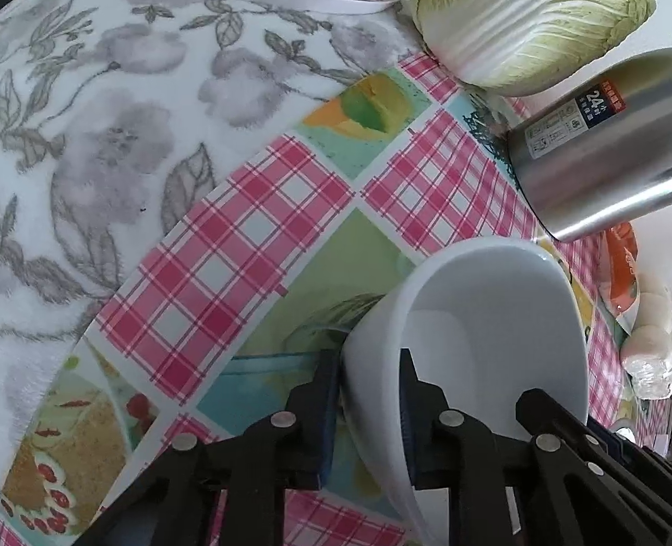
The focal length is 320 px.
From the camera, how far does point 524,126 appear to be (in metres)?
0.226

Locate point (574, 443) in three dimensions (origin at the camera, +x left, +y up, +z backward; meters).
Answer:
(-0.089, -0.065, -0.083)

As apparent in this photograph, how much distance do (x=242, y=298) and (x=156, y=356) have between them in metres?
0.041

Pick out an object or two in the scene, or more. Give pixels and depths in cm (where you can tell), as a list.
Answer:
- white bowl (489,330): 14.4 cm
- grey floral cloth (49,179)

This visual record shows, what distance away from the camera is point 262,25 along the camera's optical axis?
6.31 inches

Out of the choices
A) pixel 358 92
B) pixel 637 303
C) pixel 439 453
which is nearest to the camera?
pixel 439 453

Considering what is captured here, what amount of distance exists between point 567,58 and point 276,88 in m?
0.210

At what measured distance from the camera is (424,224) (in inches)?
6.56

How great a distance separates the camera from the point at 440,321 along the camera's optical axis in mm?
149

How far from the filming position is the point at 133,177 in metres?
0.112

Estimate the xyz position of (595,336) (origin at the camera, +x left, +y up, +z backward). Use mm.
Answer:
(-248, -61, -230)

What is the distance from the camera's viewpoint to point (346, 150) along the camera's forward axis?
15.8 cm

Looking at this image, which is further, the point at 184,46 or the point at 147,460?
the point at 184,46

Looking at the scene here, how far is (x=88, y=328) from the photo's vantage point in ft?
0.305

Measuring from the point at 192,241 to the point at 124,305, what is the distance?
37mm

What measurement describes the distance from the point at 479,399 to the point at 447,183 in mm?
127

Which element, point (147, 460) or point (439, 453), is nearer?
point (439, 453)

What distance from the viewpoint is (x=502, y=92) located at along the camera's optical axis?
21.9 centimetres
